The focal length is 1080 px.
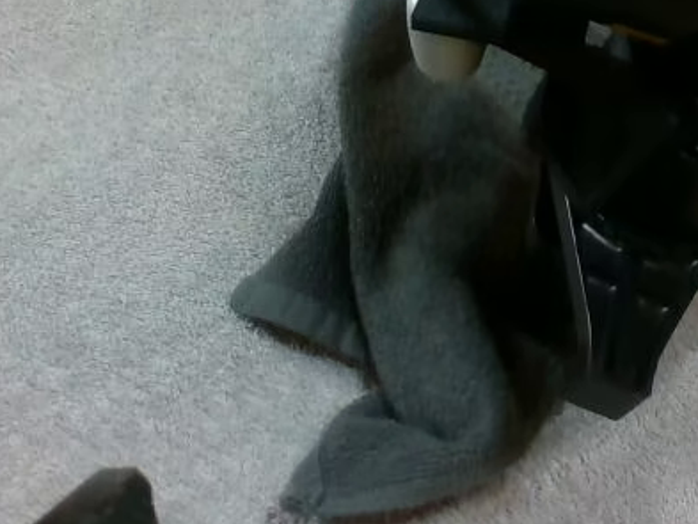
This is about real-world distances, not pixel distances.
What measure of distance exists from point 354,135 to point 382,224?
40 mm

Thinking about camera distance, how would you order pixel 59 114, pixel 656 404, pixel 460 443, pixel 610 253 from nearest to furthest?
1. pixel 610 253
2. pixel 460 443
3. pixel 656 404
4. pixel 59 114

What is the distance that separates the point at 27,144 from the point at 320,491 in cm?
18.7

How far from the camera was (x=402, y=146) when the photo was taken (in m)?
0.424

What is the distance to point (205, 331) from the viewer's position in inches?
16.06

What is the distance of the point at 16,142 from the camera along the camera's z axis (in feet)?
1.468

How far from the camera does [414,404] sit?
14.88 inches

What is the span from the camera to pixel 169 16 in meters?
0.491

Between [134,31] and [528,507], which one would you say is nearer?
[528,507]

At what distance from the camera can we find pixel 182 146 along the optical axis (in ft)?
1.488

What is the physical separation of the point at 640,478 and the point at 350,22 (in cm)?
22.3

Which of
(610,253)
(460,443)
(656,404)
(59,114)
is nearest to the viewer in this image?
(610,253)

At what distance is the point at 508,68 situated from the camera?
0.460 meters

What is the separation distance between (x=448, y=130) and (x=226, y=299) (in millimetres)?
110

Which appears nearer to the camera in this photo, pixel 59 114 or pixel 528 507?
pixel 528 507

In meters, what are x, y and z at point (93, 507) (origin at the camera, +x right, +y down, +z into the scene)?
(-0.020, 0.020, 0.089)

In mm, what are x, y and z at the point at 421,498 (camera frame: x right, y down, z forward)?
(25, 80, 365)

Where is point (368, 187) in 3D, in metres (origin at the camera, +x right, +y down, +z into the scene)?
(0.007, -0.029, 0.415)

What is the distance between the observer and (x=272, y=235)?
433 millimetres

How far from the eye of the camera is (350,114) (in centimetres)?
43.3

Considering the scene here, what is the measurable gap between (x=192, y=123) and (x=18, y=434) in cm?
14.9

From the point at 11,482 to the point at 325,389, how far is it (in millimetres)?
110

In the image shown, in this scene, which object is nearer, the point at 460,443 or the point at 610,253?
the point at 610,253
